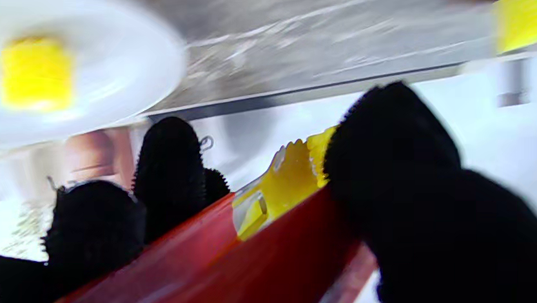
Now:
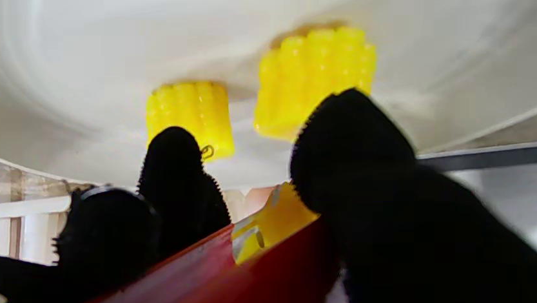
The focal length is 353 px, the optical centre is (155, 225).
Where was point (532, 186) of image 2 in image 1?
[261, 125]
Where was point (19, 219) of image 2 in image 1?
out of view
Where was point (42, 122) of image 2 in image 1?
out of view
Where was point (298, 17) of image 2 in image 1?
[14, 35]
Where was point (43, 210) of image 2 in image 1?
out of view
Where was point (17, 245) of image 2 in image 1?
out of view
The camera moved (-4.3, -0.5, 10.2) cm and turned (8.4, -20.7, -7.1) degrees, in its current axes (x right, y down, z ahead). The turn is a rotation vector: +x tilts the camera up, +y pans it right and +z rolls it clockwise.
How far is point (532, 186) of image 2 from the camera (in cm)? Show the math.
Same point in image 1: (261, 125)
Lens distortion: too large to triangulate
Depth ≈ 39.4 cm
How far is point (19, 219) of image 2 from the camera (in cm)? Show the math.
Same point in image 1: out of view, so can't triangulate
Depth ≈ 65.1 cm
